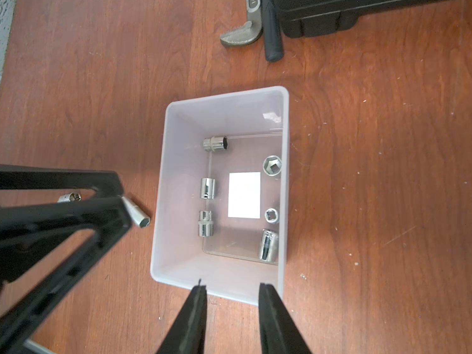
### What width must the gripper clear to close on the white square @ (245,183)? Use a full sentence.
To fit around the white square @ (245,183), the fingers should spread 3.5 centimeters.

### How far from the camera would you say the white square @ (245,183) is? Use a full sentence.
Along the camera's viewing axis, the white square @ (245,183) is 22.9 centimeters out.

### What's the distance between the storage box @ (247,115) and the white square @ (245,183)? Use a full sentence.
The 3D distance between the storage box @ (247,115) and the white square @ (245,183) comes to 6.7 centimeters.

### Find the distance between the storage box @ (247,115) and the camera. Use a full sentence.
The distance between the lens and the storage box @ (247,115) is 19.8 centimeters.

